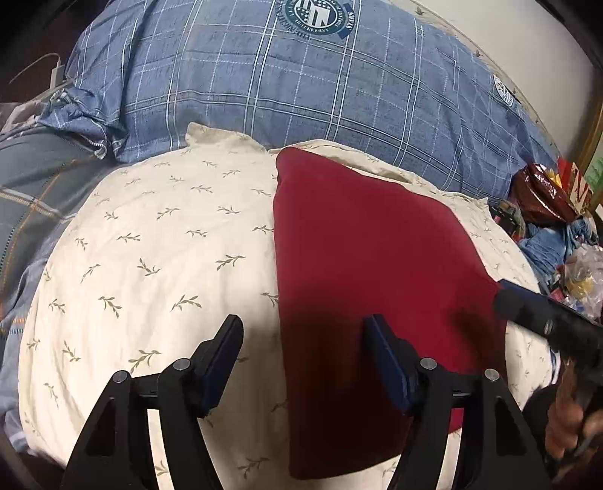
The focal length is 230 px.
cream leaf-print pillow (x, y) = (x=158, y=245)
